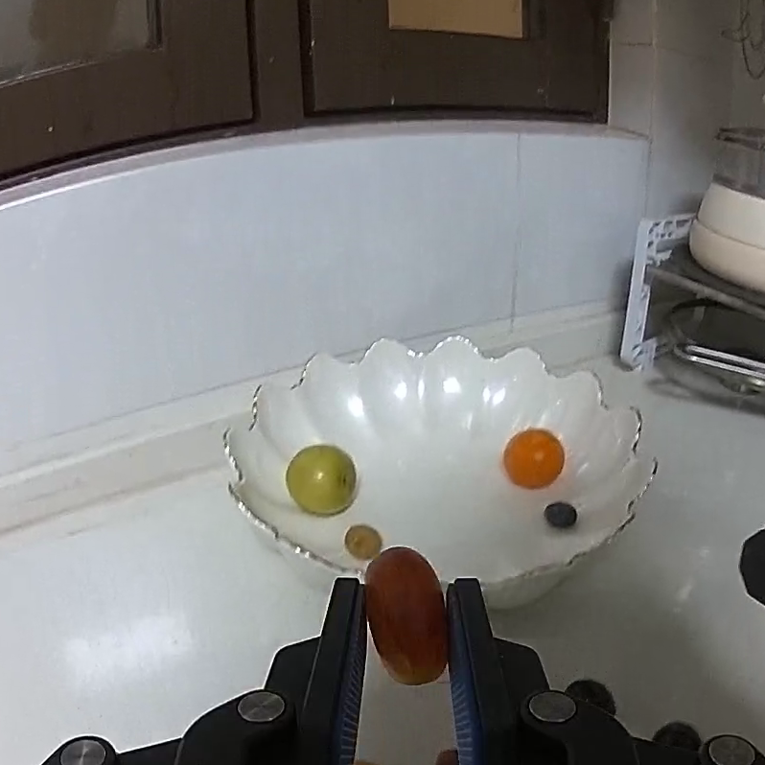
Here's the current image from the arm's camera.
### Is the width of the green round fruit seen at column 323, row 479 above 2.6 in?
no

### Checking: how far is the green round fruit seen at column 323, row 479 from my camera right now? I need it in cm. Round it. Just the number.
39

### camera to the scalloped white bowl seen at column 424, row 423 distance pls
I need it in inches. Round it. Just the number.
19

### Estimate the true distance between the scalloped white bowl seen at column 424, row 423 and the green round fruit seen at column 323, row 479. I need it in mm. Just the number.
134

